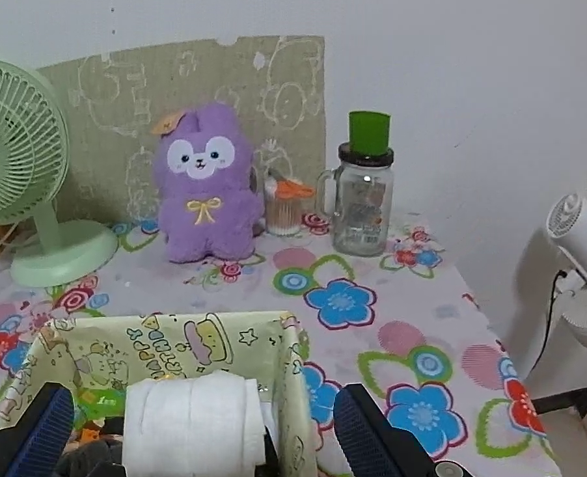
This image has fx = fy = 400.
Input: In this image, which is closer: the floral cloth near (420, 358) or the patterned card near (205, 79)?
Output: The floral cloth is closest.
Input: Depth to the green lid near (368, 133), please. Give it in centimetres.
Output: Estimated at 47.1 centimetres.
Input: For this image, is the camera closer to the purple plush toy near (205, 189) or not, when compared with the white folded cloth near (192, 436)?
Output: no
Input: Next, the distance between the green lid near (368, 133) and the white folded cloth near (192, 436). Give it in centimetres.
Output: I'd say 38.8 centimetres.
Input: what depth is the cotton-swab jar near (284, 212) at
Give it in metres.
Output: It's 0.571 metres away.
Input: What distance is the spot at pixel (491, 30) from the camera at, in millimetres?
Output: Its depth is about 540 millimetres.
